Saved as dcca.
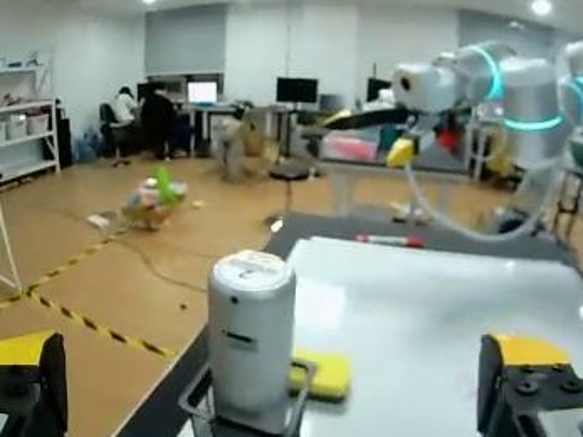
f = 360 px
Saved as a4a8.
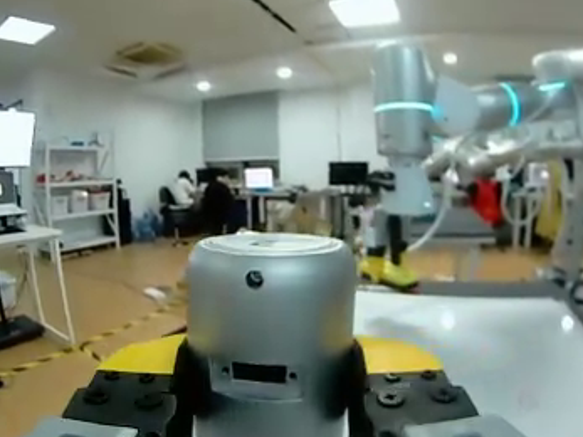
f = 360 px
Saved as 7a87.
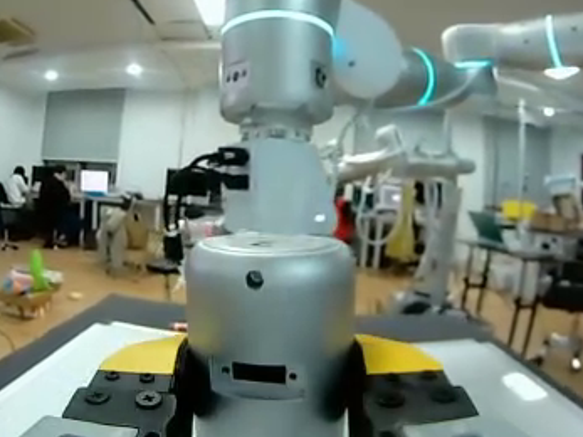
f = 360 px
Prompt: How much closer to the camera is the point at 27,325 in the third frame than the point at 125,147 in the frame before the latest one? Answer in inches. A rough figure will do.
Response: 124 in

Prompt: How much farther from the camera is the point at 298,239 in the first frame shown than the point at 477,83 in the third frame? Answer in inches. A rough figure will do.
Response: 7 in

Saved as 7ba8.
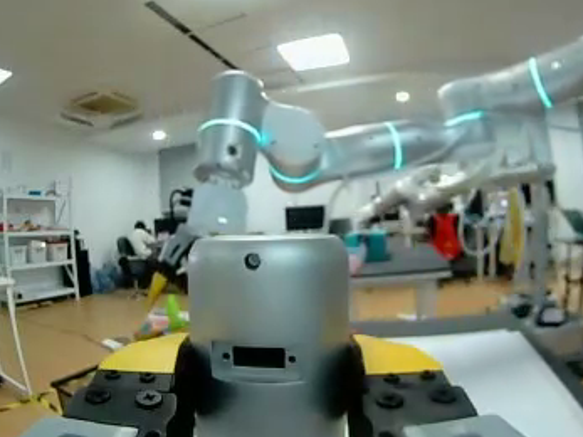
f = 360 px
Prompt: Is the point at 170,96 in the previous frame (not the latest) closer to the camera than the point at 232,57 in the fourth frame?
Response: no

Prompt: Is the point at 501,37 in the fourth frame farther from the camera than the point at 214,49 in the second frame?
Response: no

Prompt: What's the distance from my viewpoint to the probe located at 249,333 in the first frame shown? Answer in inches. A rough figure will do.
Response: 7 in

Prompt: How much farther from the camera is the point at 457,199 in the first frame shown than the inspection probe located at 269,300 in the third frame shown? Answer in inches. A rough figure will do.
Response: 138 in

